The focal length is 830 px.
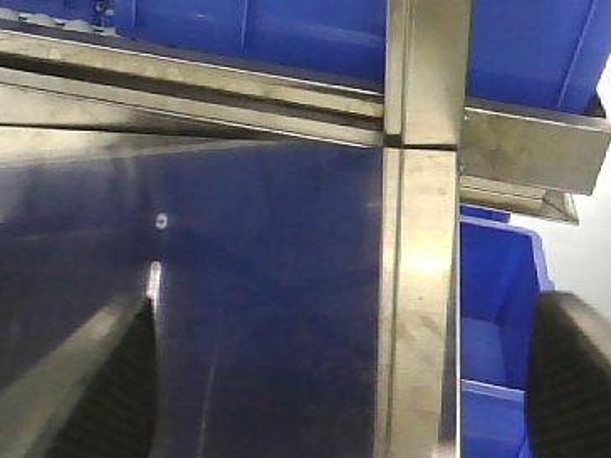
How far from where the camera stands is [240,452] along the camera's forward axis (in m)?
0.434

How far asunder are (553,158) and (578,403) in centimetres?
65.8

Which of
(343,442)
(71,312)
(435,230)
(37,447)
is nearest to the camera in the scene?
(37,447)

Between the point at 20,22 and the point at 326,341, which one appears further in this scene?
the point at 20,22

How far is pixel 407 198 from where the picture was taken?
61.5 cm

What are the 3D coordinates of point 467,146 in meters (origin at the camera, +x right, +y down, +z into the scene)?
(0.144, -0.073, 0.732)

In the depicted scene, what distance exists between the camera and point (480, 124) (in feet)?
2.360

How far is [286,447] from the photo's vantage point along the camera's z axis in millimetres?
436

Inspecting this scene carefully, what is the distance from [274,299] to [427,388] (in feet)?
0.379

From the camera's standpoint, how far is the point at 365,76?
2.469ft

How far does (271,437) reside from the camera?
441 mm

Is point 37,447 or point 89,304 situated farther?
point 89,304

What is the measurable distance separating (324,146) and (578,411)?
0.589 m

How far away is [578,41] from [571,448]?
66.7 centimetres

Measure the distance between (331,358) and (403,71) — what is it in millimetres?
260

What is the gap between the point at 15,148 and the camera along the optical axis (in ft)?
2.243

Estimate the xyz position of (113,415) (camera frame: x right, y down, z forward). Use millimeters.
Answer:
(-23, 22, 103)

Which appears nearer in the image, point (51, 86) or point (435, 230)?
point (435, 230)

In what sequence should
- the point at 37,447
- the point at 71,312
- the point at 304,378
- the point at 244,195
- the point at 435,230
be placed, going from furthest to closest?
the point at 244,195
the point at 435,230
the point at 71,312
the point at 304,378
the point at 37,447

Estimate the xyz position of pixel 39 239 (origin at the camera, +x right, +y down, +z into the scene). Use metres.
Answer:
(-0.181, 0.006, 0.582)

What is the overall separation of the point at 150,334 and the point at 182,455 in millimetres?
312

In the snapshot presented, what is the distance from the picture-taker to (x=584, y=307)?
110 millimetres

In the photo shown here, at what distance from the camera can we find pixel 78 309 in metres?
0.523
